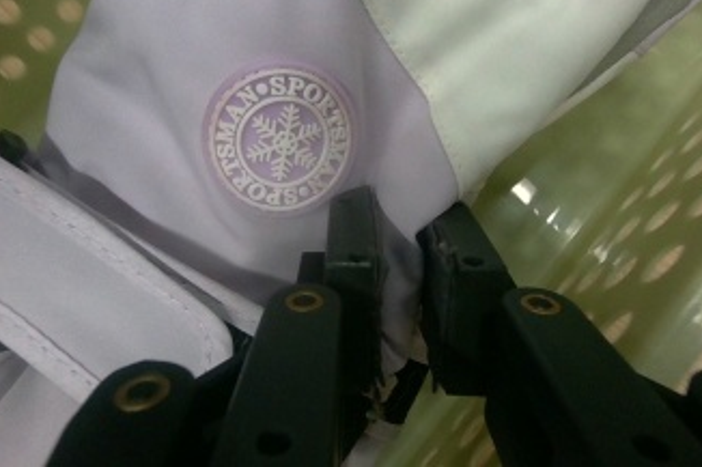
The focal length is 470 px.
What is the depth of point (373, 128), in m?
0.086
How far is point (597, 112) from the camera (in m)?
0.156
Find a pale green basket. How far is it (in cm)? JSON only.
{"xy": [698, 209], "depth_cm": 8.6}
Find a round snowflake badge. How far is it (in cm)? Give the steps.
Position in the image: (276, 121)
Edges: (207, 139), (352, 139)
Size in the image = 352 - 207 = 145 px
True size ≈ 2.6 cm
Distance = focal length * true size / size in the image = 470 * 2.6 / 145 = 8.4 cm
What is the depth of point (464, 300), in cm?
7.4
